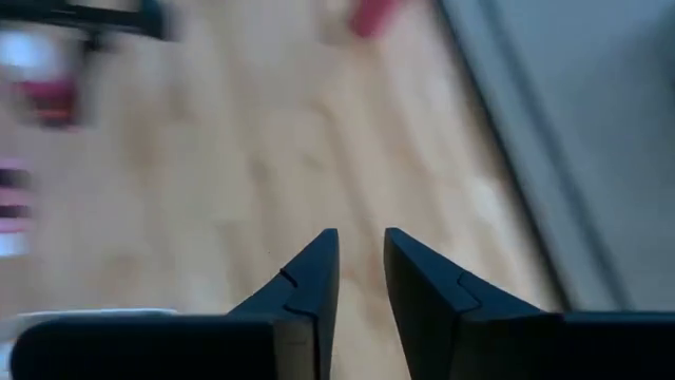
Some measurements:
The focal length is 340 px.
From this vantage point, how far off is the spot at (507,211), in mm? No need to be exact.
Answer:
The camera sees the spot at (507,211) at a depth of 502 millimetres.
What's the distance between the spot at (521,46) and the spot at (263,216), in mm? No need to be exact.
Answer:
Between the spot at (521,46) and the spot at (263,216), the distance is 1524 millimetres.
Now determine: the spot at (299,75) or the spot at (169,241), which is farther from the camera?
Answer:
For the spot at (299,75) versus the spot at (169,241), the deeper object is the spot at (299,75).
What is the distance between the camera and the spot at (521,46), in mm? No need to be exact.
Answer:
The range from the camera to the spot at (521,46) is 1470 millimetres.
The spot at (184,243) — depth, in mm? No need to be exact.
Answer:
The spot at (184,243) has a depth from the camera of 380 millimetres.
How far would I have to move to get from the spot at (507,211) to the spot at (299,75) in a straight line, in mm? No need to be exact.
Answer:
Going straight from the spot at (507,211) to the spot at (299,75) covers 358 millimetres.
For the spot at (263,216) and the spot at (399,156), which is farther from the camera?
Answer:
Between the spot at (399,156) and the spot at (263,216), the one that lies farther from the camera is the spot at (399,156).
